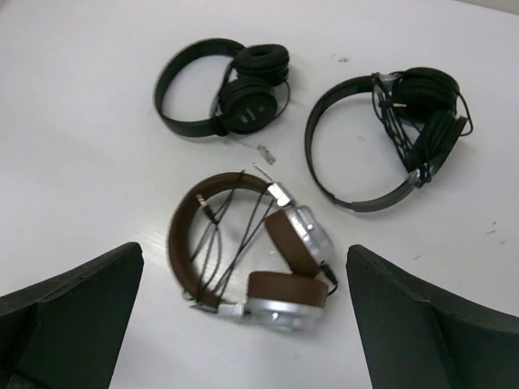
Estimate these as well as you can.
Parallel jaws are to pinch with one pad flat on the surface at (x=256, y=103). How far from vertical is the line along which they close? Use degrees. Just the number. 78
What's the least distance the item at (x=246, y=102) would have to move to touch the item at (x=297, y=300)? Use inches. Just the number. 2.6
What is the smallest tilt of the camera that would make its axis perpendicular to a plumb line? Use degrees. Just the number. 67
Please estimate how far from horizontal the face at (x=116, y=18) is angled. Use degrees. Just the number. 0
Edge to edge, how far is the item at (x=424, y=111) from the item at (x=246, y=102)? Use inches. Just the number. 1.2
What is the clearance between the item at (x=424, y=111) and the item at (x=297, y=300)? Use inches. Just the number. 1.3
